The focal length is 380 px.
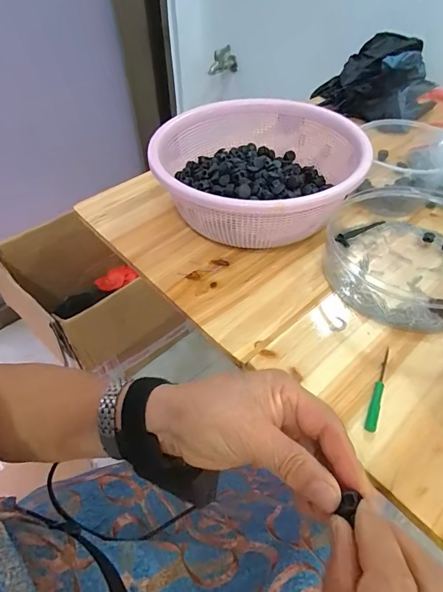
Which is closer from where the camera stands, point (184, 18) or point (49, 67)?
point (49, 67)

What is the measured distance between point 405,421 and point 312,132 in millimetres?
533

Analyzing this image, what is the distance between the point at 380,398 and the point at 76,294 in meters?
1.231

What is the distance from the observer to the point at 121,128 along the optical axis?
3.624ft

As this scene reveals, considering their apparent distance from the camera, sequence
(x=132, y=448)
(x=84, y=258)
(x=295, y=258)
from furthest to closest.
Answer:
(x=84, y=258) > (x=295, y=258) > (x=132, y=448)

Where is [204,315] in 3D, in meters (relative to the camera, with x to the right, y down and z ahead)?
(-0.019, 0.023, 0.435)

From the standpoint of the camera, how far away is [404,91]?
706 millimetres

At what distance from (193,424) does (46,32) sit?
792 mm

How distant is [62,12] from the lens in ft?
2.200

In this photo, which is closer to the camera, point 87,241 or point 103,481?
point 103,481

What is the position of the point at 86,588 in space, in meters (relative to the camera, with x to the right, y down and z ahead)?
(-0.112, 0.243, 0.315)

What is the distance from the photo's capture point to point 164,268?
49.1 cm

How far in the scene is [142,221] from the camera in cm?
56.1

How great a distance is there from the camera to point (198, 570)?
0.475 metres

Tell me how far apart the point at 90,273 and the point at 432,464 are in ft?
4.376

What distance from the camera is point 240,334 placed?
16.51 inches

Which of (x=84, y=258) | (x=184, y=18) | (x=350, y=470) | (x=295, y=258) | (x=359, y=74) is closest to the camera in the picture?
(x=350, y=470)

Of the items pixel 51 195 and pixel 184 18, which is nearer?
pixel 51 195

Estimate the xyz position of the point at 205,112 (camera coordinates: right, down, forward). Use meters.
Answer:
(-0.024, -0.272, 0.565)

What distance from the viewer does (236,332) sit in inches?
16.54

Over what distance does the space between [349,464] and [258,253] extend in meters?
0.330

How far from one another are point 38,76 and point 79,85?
10.3 centimetres

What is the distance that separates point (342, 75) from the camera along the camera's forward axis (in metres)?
0.787
